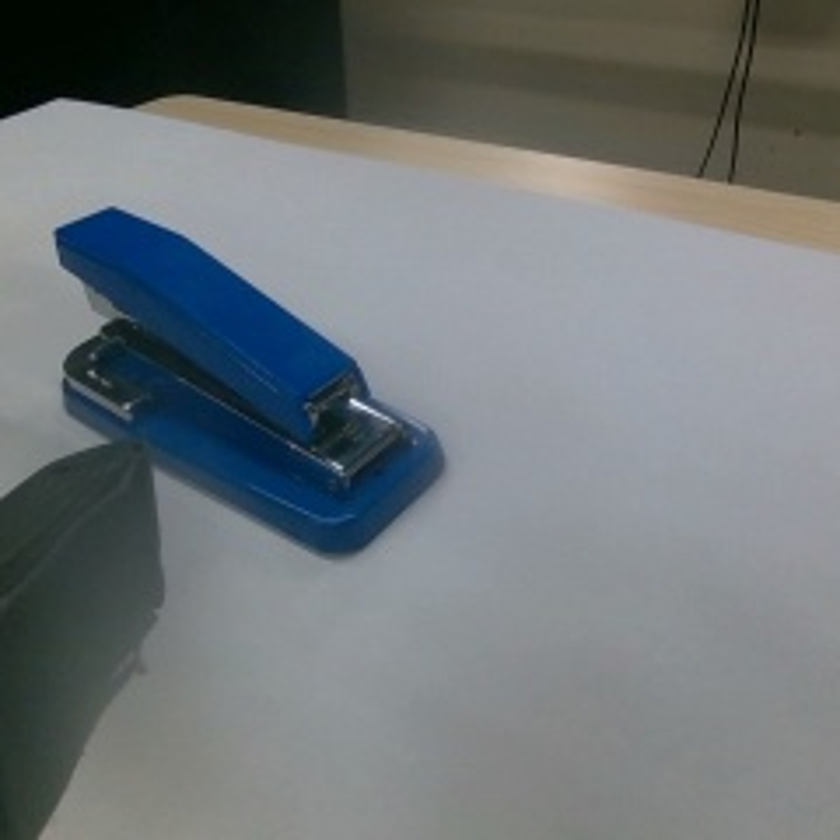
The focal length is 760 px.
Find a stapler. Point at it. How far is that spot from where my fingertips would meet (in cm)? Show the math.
Where the fingertips would meet: at (493, 463), depth: about 11.2 cm
Stapler: at (204, 376), depth: about 22.4 cm
Forward = object depth - fingertip depth = 22.4 - 11.2 = 11.2 cm
Right of the fingertips: about -7.6 cm
Down from the fingertips: about -1.9 cm
Straight-line distance = sqrt(forward^2 + right^2 + down^2) = sqrt(11.2^2 + (-7.6)^2 + (-1.9)^2) = 13.7 cm
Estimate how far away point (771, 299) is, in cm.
28.1
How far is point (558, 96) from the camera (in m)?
1.442
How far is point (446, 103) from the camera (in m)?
1.568
